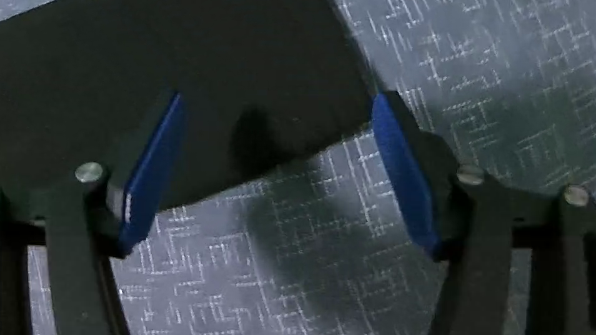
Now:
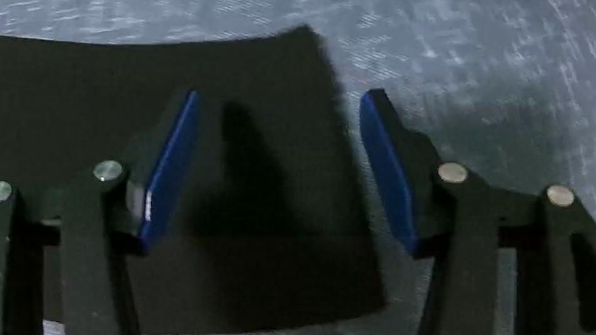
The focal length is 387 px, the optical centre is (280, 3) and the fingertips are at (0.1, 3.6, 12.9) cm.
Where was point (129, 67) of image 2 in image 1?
[157, 17]
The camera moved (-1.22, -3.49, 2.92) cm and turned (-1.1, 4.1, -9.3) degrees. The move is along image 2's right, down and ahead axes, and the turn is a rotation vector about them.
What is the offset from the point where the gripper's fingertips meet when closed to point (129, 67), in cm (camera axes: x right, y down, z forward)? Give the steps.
Match in image 1: (157, 17)
Lens distortion: small
Corrected for the turn = (157, 17) rotated by (1.1, -4.1, 9.3) degrees = (126, -13)
Parallax in y = -13 - 67 = -80 px
Pixels from centre = -13 - 3 = -16 px
Depth = (focal length * move down - pixels from centre * move ahead) / parallax = (387 * (-3.49) - (-16) * 2.92) / (-80) = (-1350.63 - (-46.72)) / (-80) = -1303.91 / (-80) = 16.3 cm
Right of the camera: about -6.7 cm
Down from the camera: about 2.8 cm
From the fingertips = (right, down, depth) - fingertips = (-6.7, 2.8, 16.3) - (0.1, 3.6, 12.9) = (-6.8, -0.8, 3.4) cm
Between the fingers? no
